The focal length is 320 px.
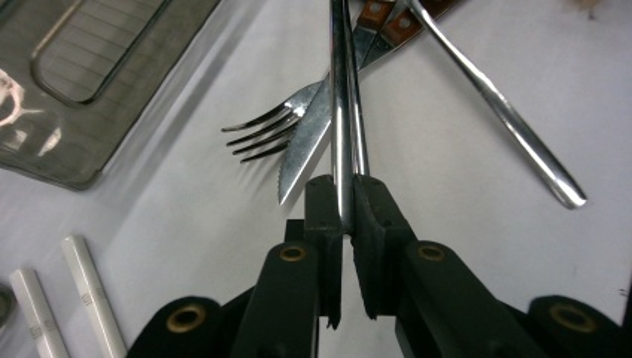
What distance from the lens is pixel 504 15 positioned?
0.183 metres

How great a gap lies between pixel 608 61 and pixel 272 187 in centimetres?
19.1

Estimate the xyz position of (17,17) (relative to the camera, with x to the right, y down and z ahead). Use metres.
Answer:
(-0.094, -0.051, 0.101)

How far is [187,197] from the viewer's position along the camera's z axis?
0.525ft

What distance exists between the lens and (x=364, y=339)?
0.139 metres

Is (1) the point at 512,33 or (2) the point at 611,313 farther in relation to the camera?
(1) the point at 512,33

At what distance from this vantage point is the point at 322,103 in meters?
0.163

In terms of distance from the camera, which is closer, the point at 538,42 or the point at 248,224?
the point at 248,224

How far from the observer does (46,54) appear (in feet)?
0.375

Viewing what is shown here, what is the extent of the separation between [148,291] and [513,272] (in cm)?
16.6

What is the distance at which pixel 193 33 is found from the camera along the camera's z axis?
18.1 cm

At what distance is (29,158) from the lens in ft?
0.414

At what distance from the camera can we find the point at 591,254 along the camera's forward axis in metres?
0.145

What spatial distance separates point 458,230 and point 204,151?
130 mm

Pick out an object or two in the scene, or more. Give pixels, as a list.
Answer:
- metal chopstick (342, 112)

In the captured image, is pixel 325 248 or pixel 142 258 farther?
pixel 142 258

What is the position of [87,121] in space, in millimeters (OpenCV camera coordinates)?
(-101, -25, 142)

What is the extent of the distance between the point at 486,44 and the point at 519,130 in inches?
2.28
